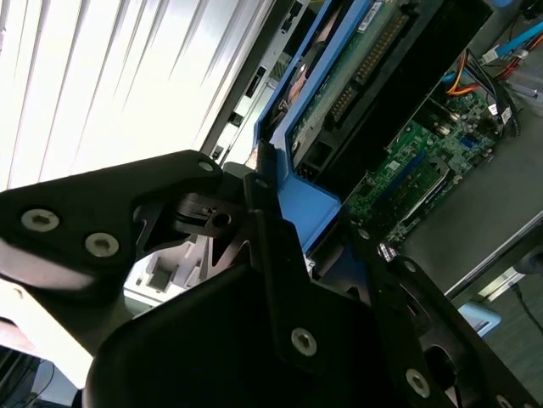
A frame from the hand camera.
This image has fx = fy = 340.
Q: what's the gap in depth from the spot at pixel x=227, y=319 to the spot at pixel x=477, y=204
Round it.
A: 37 centimetres
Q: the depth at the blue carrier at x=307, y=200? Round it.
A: 13 centimetres
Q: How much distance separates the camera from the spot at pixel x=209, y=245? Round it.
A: 11 centimetres
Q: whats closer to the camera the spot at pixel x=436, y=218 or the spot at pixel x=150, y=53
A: the spot at pixel x=150, y=53
